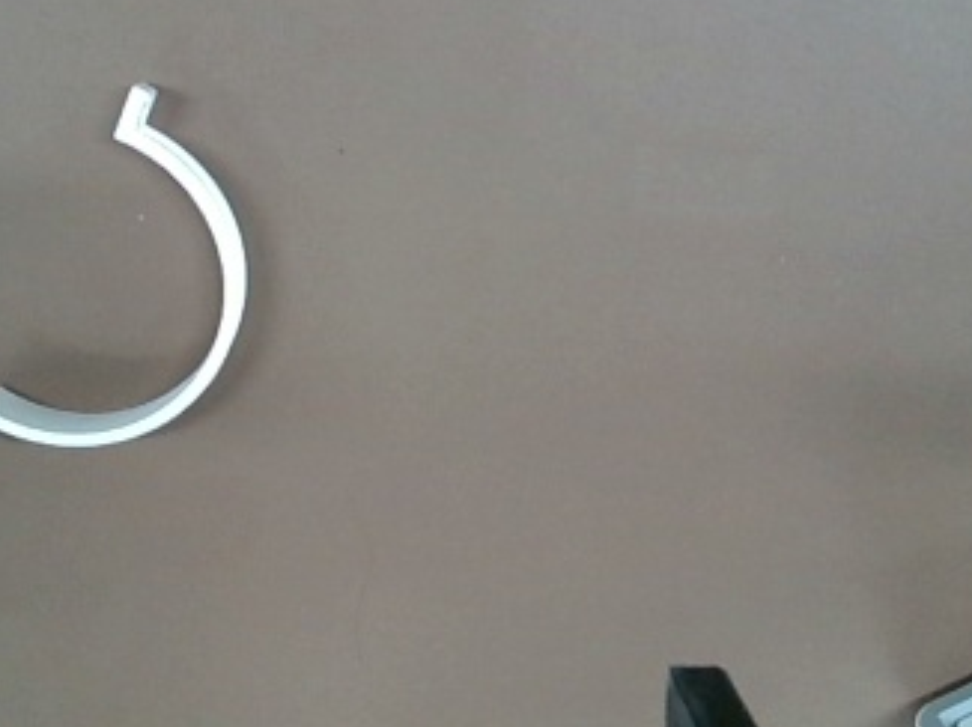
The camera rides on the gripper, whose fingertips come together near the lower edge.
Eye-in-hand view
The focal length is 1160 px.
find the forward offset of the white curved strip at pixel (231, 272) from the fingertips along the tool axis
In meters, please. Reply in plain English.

Only counting the approach direction, the white curved strip at pixel (231, 272) is forward of the fingertip plane by 0.384 m.

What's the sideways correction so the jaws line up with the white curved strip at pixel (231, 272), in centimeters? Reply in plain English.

The left/right gap between the gripper fingers and the white curved strip at pixel (231, 272) measures 7.3 cm to the left.

